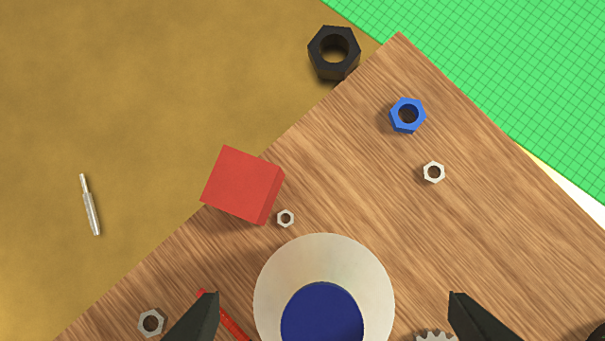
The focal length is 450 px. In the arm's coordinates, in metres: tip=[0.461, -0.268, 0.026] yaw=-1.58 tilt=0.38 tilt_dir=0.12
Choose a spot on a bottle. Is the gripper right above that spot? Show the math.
Bottle: pixel (323, 299)
Spot straight below the gripper: (333, 299)
Offset right in the image ≈ -0.003 m
Offset up in the image ≈ 0.000 m
Image right, in the arm's axes = (cos(yaw), sin(yaw)) = (cos(-1.58), sin(-1.58)) = (-0.009, -1.000)
Image up, in the arm's axes = (-sin(yaw), cos(yaw)) = (1.000, -0.009)
Move = offset right · image right + offset up · image up = -0.003 · (-0.009, -1.000) + 0.000 · (1.000, -0.009) = (0.000, 0.003) m
Target = tip + move = (0.461, -0.268) + (0.000, 0.003) = (0.461, -0.265) m
Length of the move = √(0.000² + 0.003²) = 0.003 m
Lined up (within 0.02 m)? 0.003 < 0.02, so yes
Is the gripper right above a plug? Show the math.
Plug: pixel (90, 206)
Spot straight below the gripper: (333, 299)
Offset right in the image ≈ -0.197 m
Offset up in the image ≈ 0.048 m
Image right, in the arm's axes = (cos(yaw), sin(yaw)) = (cos(-1.58), sin(-1.58)) = (-0.009, -1.000)
Image up, in the arm's axes = (-sin(yaw), cos(yaw)) = (1.000, -0.009)
Move = offset right · image right + offset up · image up = -0.197 · (-0.009, -1.000) + 0.048 · (1.000, -0.009) = (0.050, 0.197) m
Target = tip + move = (0.461, -0.268) + (0.050, 0.197) = (0.511, -0.071) m
Length of the move = √(0.050² + 0.197²) = 0.203 m
Lined up (within 0.02 m)? 0.203 ≥ 0.02, so no
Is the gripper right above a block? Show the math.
Block: pixel (243, 185)
Spot straight below the gripper: (333, 299)
Offset right in the image ≈ -0.063 m
Offset up in the image ≈ 0.060 m
Image right, in the arm's axes = (cos(yaw), sin(yaw)) = (cos(-1.58), sin(-1.58)) = (-0.009, -1.000)
Image up, in the arm's axes = (-sin(yaw), cos(yaw)) = (1.000, -0.009)
Move = offset right · image right + offset up · image up = -0.063 · (-0.009, -1.000) + 0.060 · (1.000, -0.009) = (0.061, 0.062) m
Target = tip + move = (0.461, -0.268) + (0.061, 0.062) = (0.522, -0.206) m
Length of the move = √(0.061² + 0.062²) = 0.087 m
Lined up (within 0.02 m)? 0.087 ≥ 0.02, so no
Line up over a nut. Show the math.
Nut: pixel (280, 216)
Spot straight below the gripper: (333, 299)
Offset right in the image ≈ -0.039 m
Offset up in the image ≈ 0.041 m
Image right, in the arm's axes = (cos(yaw), sin(yaw)) = (cos(-1.58), sin(-1.58)) = (-0.009, -1.000)
Image up, in the arm's axes = (-sin(yaw), cos(yaw)) = (1.000, -0.009)
Move = offset right · image right + offset up · image up = -0.039 · (-0.009, -1.000) + 0.041 · (1.000, -0.009) = (0.041, 0.039) m
Target = tip + move = (0.461, -0.268) + (0.041, 0.039) = (0.502, -0.229) m
Length of the move = √(0.041² + 0.039²) = 0.057 m
Lined up to begin with (within 0.02 m)? 0.057 ≥ 0.02, so no
